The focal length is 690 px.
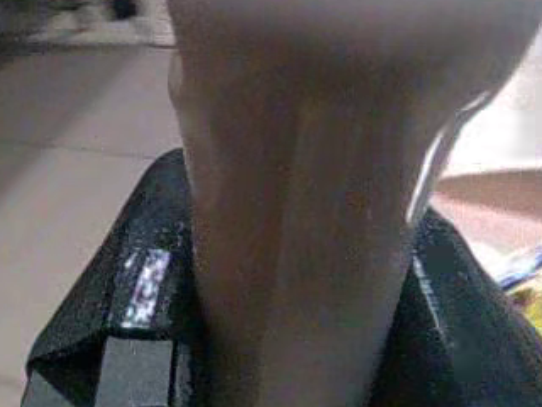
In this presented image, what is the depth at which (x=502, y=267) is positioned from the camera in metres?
0.482

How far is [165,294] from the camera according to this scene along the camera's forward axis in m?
0.064

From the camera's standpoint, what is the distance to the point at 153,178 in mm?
85

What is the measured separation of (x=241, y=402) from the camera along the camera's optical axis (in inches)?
2.83

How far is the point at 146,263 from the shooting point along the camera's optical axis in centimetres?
6.5

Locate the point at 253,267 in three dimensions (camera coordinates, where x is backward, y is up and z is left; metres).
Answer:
(-0.058, -0.005, 0.002)

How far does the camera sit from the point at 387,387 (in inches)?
2.79

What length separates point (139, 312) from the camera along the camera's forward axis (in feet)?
0.203

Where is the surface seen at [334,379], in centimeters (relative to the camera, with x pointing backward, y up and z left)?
(-6.7, -1.6, -0.6)

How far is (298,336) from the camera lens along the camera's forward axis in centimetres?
6.3

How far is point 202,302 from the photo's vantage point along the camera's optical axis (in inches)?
2.56
